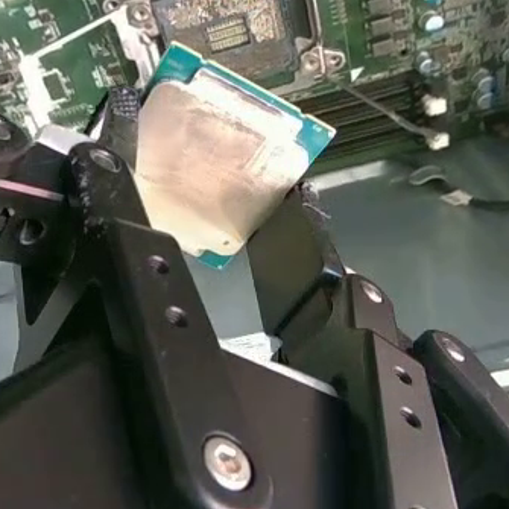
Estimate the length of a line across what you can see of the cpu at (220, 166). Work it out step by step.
Real size: about 4.1 cm
Edge pixels: (138, 120), (280, 201)
Size in pixels = sqrt((280 - 138)^2 + (201 - 120)^2) = 163 px
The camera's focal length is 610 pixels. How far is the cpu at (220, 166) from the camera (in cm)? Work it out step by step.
Depth = focal length * real size / size in pixels = 610 * 4.1 / 163 = 15.3 cm
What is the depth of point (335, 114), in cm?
30.5
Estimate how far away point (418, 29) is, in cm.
28.1
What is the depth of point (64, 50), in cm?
29.1
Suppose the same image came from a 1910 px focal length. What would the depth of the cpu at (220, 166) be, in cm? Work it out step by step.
Depth = focal length * real size / size in pixels = 1910 * 4.1 / 163 = 48.0 cm
